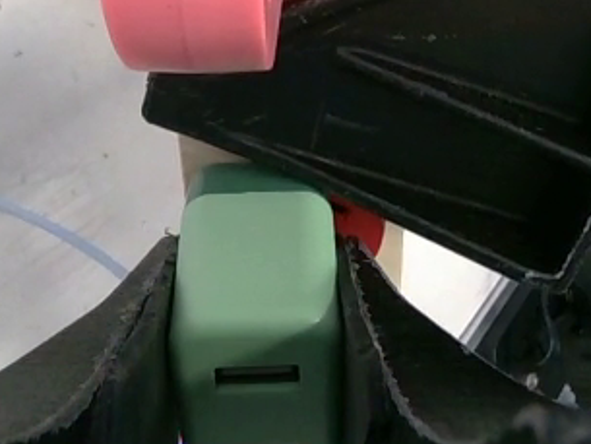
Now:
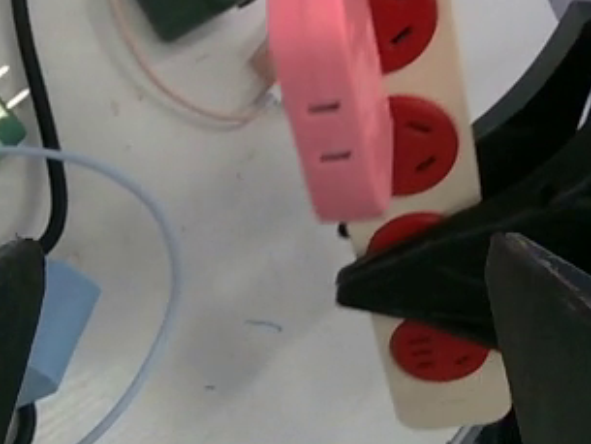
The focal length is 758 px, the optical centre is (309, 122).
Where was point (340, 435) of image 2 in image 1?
hidden
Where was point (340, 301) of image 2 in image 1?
moved
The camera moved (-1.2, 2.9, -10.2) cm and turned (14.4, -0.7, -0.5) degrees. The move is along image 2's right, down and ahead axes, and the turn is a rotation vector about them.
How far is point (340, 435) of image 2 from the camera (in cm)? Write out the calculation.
Same point in image 1: hidden, so can't triangulate
Estimated depth ≈ 40.6 cm
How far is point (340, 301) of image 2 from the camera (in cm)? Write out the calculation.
Same point in image 1: it moved, so can't triangulate
Estimated depth ≈ 25.8 cm
